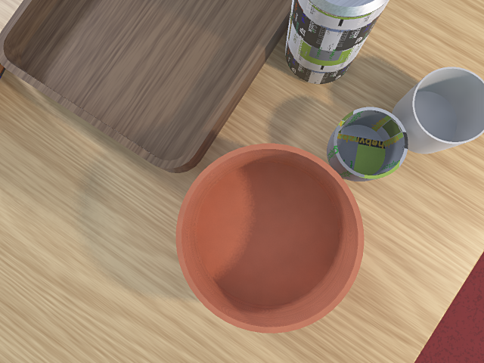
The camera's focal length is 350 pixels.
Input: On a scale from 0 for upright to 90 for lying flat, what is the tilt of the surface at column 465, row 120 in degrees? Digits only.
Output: 2
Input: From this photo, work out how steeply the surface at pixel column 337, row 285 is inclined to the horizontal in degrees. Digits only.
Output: 90
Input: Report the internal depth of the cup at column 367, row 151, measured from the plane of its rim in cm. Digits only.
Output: 4.0
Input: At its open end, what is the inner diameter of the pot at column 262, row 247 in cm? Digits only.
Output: 13.2
